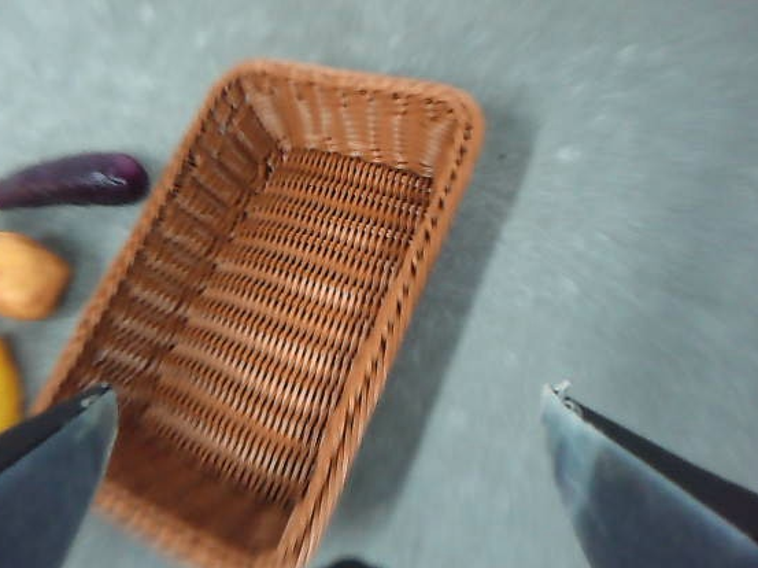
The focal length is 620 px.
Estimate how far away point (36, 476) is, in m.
0.094
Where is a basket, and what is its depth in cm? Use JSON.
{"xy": [276, 312], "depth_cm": 39.8}
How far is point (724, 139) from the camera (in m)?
0.368
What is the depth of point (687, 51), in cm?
39.7
